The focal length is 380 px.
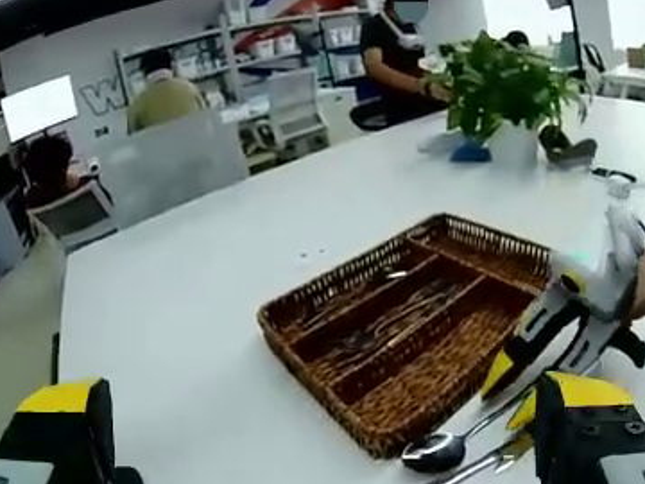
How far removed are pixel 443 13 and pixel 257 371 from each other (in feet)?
21.845

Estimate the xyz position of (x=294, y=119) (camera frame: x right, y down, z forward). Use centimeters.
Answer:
(-21.9, -97.9, 291.4)

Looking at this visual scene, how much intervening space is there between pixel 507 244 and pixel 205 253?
0.581 meters

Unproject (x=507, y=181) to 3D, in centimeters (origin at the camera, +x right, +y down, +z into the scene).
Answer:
(42.3, -13.2, 78.3)

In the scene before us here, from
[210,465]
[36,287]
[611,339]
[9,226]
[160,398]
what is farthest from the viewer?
[9,226]

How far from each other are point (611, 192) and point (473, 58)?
1.505ft

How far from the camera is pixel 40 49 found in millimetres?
3632

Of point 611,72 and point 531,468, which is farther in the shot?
point 611,72

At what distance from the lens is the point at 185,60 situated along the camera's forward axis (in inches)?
183.90

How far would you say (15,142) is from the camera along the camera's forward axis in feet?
6.858

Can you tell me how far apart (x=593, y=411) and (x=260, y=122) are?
316.9 centimetres

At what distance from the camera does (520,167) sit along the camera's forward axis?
33.20 inches

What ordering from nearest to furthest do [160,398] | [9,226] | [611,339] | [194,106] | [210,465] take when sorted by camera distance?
[611,339]
[210,465]
[160,398]
[194,106]
[9,226]

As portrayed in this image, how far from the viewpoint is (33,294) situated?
2.560m

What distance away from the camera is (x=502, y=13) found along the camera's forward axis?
14.580 ft

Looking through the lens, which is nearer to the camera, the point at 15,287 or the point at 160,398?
the point at 160,398

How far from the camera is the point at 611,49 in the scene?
3.370 metres

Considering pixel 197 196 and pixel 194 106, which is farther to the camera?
pixel 194 106

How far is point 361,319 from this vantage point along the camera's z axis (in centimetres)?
46.6

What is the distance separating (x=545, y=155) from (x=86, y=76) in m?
5.492

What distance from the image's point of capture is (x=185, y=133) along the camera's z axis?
3.734ft

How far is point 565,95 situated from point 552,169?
18.6 centimetres

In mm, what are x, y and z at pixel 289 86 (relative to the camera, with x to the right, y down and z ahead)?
(-253, -1203, 2769)
